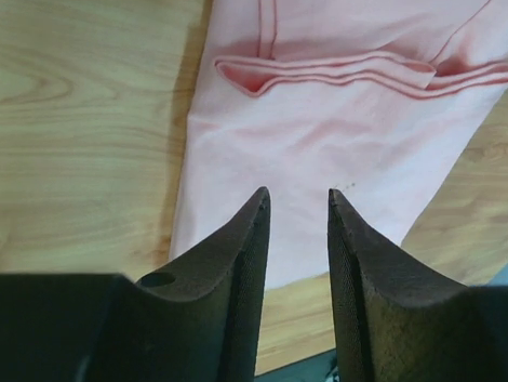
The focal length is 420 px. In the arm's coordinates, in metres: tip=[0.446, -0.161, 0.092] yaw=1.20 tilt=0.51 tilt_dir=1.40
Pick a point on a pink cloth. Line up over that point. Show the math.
Pink cloth: at (376, 1)
Going straight down, the gripper lands at: (226, 93)
Error right in the image ≈ 0.078 m
Error up in the image ≈ 0.027 m
Image right, in the arm's axes = (cos(yaw), sin(yaw)) = (cos(1.20), sin(1.20)) = (0.362, 0.932)
Image up, in the arm's axes = (-sin(yaw), cos(yaw)) = (-0.932, 0.362)
Move = error right × image right + error up × image up = 0.078 × (0.362, 0.932) + 0.027 × (-0.932, 0.362) = (0.003, 0.082) m
New position = tip + move = (0.446, -0.161) + (0.003, 0.082) = (0.449, -0.079) m
Distance to move = √(0.003² + 0.082²) = 0.082 m
Lined up already (within 0.02 m)? 0.082 ≥ 0.02, so no
